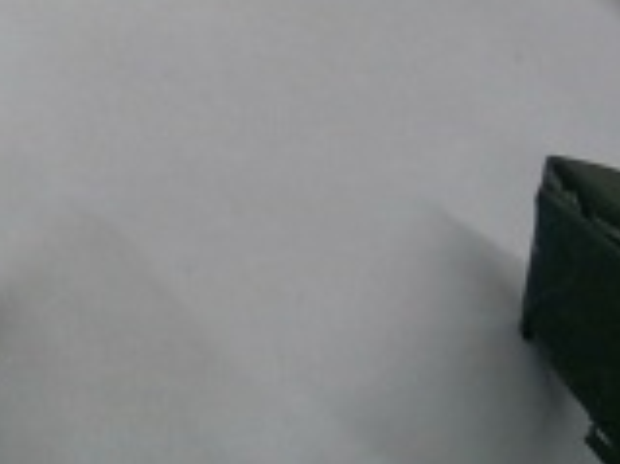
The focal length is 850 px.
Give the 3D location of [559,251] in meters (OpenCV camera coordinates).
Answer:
(0.025, 0.002, 0.091)

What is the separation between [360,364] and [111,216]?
0.037m

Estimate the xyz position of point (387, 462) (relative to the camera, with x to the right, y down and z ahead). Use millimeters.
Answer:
(8, 26, 103)

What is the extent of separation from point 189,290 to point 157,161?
0.76 inches

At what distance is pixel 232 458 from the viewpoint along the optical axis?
0.100 m

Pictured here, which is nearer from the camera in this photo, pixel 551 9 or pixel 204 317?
pixel 204 317

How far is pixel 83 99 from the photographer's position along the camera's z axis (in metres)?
0.118

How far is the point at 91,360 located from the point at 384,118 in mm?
53

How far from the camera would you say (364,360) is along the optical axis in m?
0.107

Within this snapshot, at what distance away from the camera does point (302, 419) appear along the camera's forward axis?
10.3 centimetres

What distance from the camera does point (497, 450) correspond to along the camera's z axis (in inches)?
4.13

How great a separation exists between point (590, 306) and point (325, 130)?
48 millimetres

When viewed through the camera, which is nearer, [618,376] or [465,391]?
[618,376]

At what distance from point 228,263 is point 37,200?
0.089ft

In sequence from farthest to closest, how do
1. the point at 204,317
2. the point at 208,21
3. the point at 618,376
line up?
the point at 208,21 > the point at 204,317 > the point at 618,376

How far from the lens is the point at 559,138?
126 mm

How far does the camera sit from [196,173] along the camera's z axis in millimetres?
115

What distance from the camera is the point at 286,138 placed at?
120 mm

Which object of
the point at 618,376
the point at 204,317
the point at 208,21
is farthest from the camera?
the point at 208,21

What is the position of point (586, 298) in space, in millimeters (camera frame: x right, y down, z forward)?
(26, 6, 87)

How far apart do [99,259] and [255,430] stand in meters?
0.029

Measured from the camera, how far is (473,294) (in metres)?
0.113

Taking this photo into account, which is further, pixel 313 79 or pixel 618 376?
pixel 313 79
